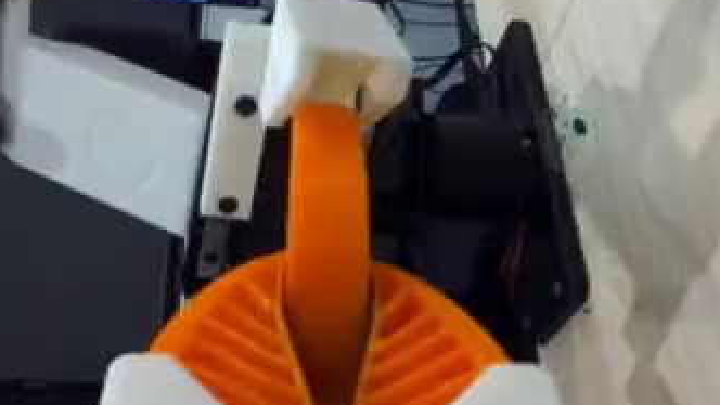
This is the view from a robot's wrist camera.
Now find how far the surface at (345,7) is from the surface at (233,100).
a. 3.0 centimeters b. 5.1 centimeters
b. 5.1 centimeters
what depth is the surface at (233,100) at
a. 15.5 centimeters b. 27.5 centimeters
b. 27.5 centimeters
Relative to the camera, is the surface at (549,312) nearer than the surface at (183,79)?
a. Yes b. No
b. No
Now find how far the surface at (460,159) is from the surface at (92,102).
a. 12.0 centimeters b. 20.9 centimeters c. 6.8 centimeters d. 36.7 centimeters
b. 20.9 centimeters
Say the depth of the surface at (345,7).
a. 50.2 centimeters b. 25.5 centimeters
b. 25.5 centimeters
